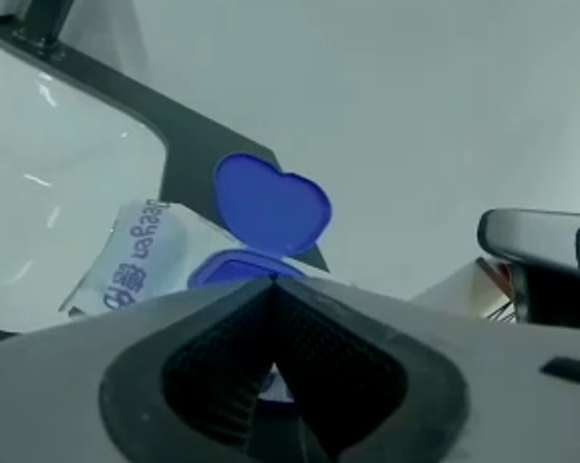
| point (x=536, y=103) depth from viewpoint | 62.1 cm |
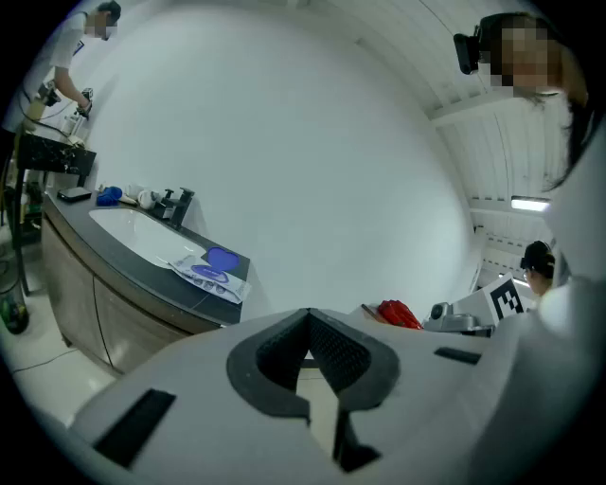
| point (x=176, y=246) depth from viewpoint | 48.6 cm |
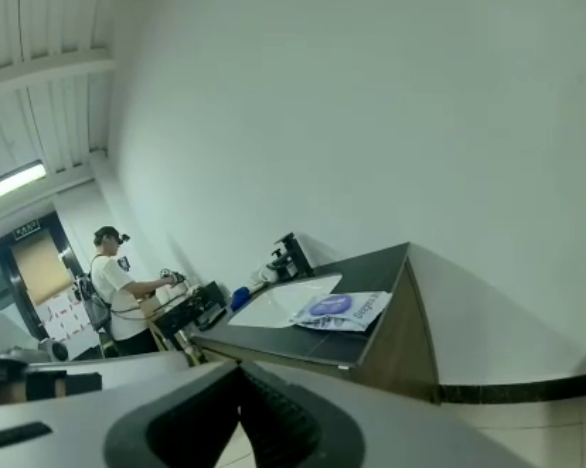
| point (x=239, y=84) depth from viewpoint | 74.9 cm |
